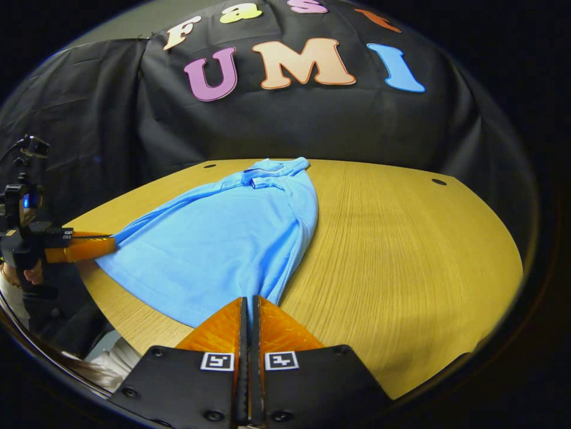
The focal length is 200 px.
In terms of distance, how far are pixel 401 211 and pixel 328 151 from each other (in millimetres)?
473

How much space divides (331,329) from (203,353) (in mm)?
111

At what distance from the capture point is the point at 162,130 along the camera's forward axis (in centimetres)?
76.5

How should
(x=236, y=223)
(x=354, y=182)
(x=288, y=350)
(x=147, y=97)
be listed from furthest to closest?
(x=147, y=97)
(x=354, y=182)
(x=236, y=223)
(x=288, y=350)

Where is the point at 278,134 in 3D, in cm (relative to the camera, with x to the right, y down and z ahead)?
(-1.8, -36.5, 71.6)

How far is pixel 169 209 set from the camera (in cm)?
32.3

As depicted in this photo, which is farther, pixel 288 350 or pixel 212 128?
pixel 212 128

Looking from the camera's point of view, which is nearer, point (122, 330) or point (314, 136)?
point (122, 330)

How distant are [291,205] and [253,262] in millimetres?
157

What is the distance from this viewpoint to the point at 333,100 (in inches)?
22.85

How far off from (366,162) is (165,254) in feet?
2.408

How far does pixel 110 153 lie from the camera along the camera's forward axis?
60.1cm

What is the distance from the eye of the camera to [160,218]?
0.299 meters

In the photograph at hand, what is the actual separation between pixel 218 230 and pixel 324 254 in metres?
0.156

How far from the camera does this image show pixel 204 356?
5.5 cm

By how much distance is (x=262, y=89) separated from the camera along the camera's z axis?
60.8 centimetres

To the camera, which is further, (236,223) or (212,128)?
(212,128)

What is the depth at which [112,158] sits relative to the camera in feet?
2.030

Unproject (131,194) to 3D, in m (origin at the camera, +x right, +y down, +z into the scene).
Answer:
(-0.497, -0.081, 0.470)

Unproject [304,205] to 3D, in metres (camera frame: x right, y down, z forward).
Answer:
(0.032, -0.018, 0.322)

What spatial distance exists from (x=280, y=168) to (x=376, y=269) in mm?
405

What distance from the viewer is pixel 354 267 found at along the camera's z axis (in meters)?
0.199

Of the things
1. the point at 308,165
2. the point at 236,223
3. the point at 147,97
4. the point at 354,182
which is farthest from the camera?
the point at 147,97
